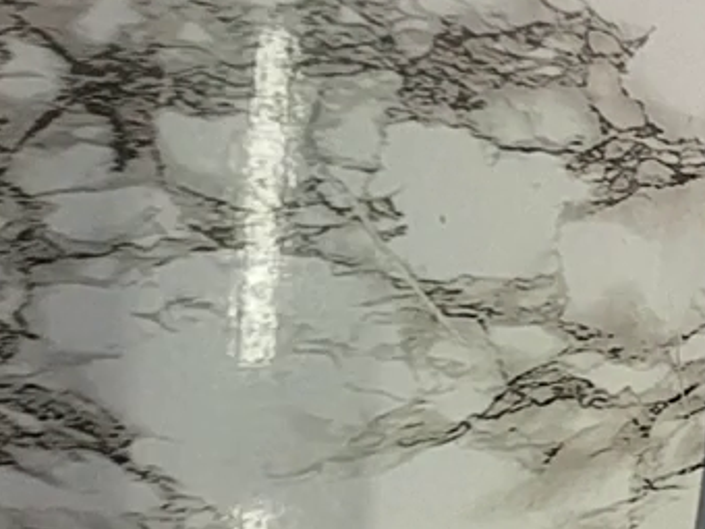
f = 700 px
Estimate the true distance between pixel (208,102) and pixel (633,268). Use centimetres. Digits only.
Answer: 13.3
Which lies at the greater depth: pixel (1,36) or pixel (413,434)?
Answer: pixel (413,434)
Which one is more distant from the lens: pixel (629,241) or pixel (48,196)?
Answer: pixel (629,241)
Please determine whether pixel (633,268) is closer to the camera than pixel (208,102). Answer yes or no.
Answer: no
Is distance camera to pixel (318,370) smaller than 28 cm? Answer yes or no.
Answer: yes
